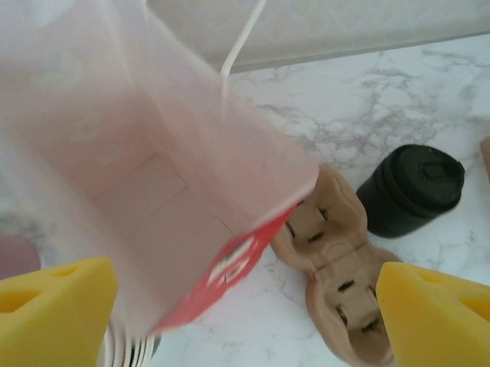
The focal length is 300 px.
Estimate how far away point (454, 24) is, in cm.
55.8
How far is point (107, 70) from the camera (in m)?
0.27
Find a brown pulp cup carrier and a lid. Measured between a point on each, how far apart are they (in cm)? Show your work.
Brown pulp cup carrier: at (322, 241), depth: about 33.5 cm
Lid: at (427, 175), depth: about 32.2 cm
Difference in the image plane: about 13.3 cm
Depth difference = 33.5 - 32.2 = 1.3 cm
Distance = sqrt(difference in the image plane^2 + depth difference^2) = sqrt(13.3^2 + 1.3^2) = 13.4 cm
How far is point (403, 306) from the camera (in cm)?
8.0
